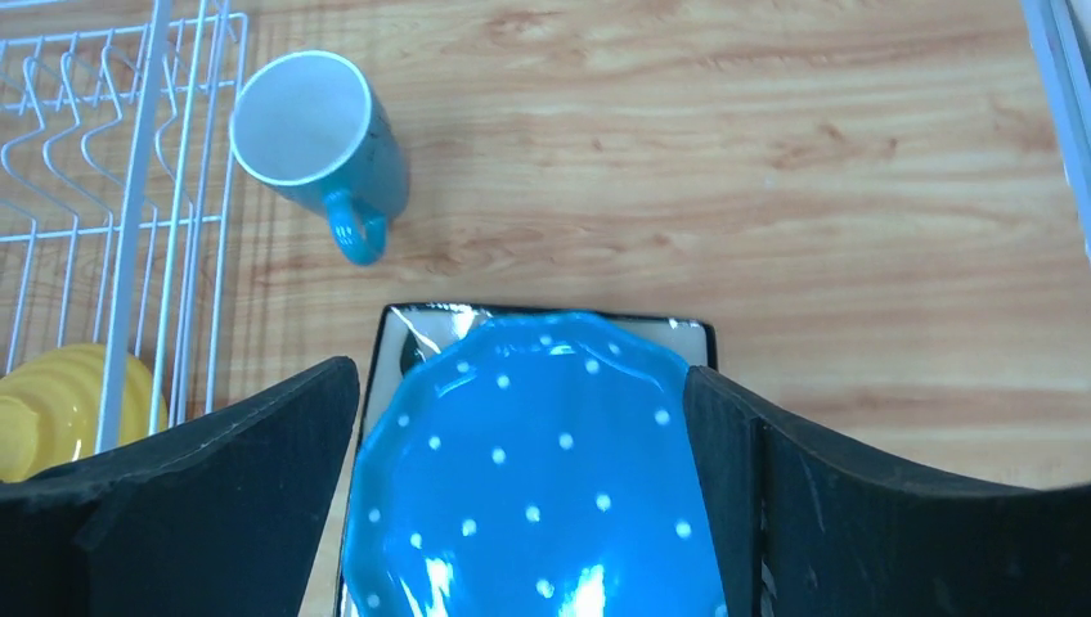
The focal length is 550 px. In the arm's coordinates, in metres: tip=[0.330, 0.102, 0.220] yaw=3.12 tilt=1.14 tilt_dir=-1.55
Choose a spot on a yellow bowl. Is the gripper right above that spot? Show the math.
Yellow bowl: pixel (50, 391)
Spot straight below the gripper: (555, 410)
Offset right in the picture ≈ -0.291 m
Offset up in the picture ≈ 0.013 m
Picture right, in the arm's axes = (cos(yaw), sin(yaw)) = (cos(3.12), sin(3.12)) = (-1.000, 0.022)
Picture up, in the arm's axes = (-sin(yaw), cos(yaw)) = (-0.022, -1.000)
Move = offset right · picture right + offset up · picture up = -0.291 · (-1.000, 0.022) + 0.013 · (-0.022, -1.000) = (0.291, -0.019) m
New position = tip + move = (0.330, 0.102) + (0.291, -0.019) = (0.621, 0.083) m
Distance to move = √(0.291² + (-0.019)²) = 0.292 m
Lined up (within 0.02 m)? 0.292 ≥ 0.02, so no
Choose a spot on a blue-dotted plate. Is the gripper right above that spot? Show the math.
Blue-dotted plate: pixel (528, 507)
Spot straight below the gripper: (555, 410)
Offset right in the picture ≈ -0.013 m
Offset up in the picture ≈ -0.046 m
Picture right, in the arm's axes = (cos(yaw), sin(yaw)) = (cos(3.12), sin(3.12)) = (-1.000, 0.022)
Picture up, in the arm's axes = (-sin(yaw), cos(yaw)) = (-0.022, -1.000)
Move = offset right · picture right + offset up · picture up = -0.013 · (-1.000, 0.022) + (-0.046) · (-0.022, -1.000) = (0.014, 0.046) m
New position = tip + move = (0.330, 0.102) + (0.014, 0.046) = (0.344, 0.148) m
Distance to move = √(0.014² + 0.046²) = 0.048 m
Lined up (within 0.02 m)? 0.048 ≥ 0.02, so no
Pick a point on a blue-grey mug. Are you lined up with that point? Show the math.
Blue-grey mug: pixel (311, 135)
Spot straight below the gripper: (555, 410)
Offset right in the picture ≈ -0.138 m
Offset up in the picture ≈ 0.156 m
Picture right, in the arm's axes = (cos(yaw), sin(yaw)) = (cos(3.12), sin(3.12)) = (-1.000, 0.022)
Picture up, in the arm's axes = (-sin(yaw), cos(yaw)) = (-0.022, -1.000)
Move = offset right · picture right + offset up · picture up = -0.138 · (-1.000, 0.022) + 0.156 · (-0.022, -1.000) = (0.135, -0.159) m
New position = tip + move = (0.330, 0.102) + (0.135, -0.159) = (0.465, -0.057) m
Distance to move = √(0.135² + (-0.159)²) = 0.209 m
Lined up (within 0.02 m)? 0.209 ≥ 0.02, so no
